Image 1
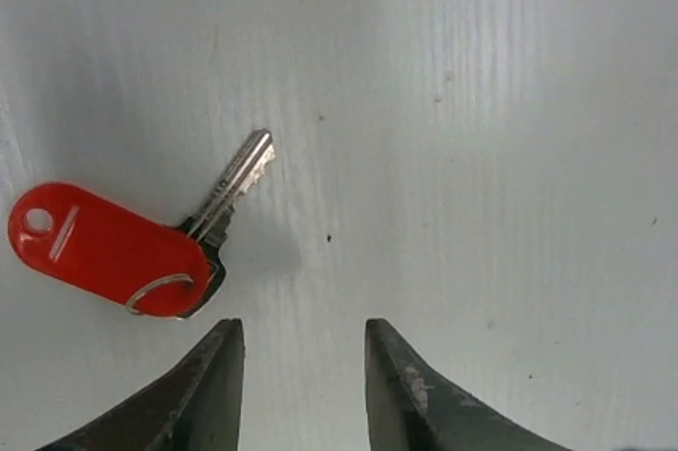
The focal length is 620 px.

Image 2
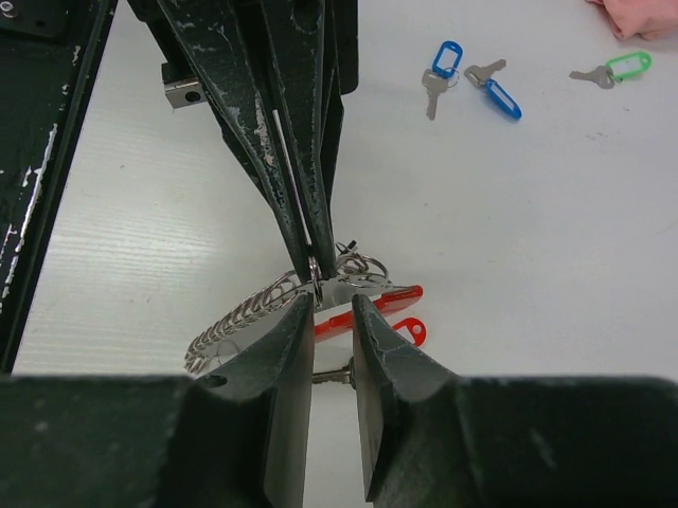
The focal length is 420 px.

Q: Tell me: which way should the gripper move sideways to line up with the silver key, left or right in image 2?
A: Right
